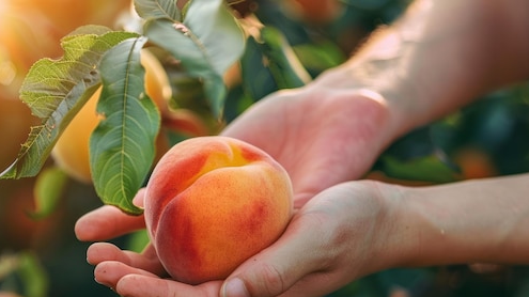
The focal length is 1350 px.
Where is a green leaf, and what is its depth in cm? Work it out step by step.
Pixel: (123, 128)
Edge pixels: (119, 207), (127, 41)
Apparent size = sqrt((127 - 119)^2 + (207 - 41)^2) = 166 px
True size: about 7.9 cm
Distance = focal length * true size / apparent size = 1350 * 7.9 / 166 = 64.2 cm
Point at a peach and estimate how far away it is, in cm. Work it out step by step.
Pixel: (215, 206)
Edge pixels: (157, 253), (273, 158)
Apparent size = sqrt((273 - 157)^2 + (253 - 158)^2) = 150 px
True size: about 7.4 cm
Distance = focal length * true size / apparent size = 1350 * 7.4 / 150 = 66.6 cm
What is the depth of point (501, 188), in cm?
77.1
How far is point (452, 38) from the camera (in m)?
0.932
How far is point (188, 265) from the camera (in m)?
0.672
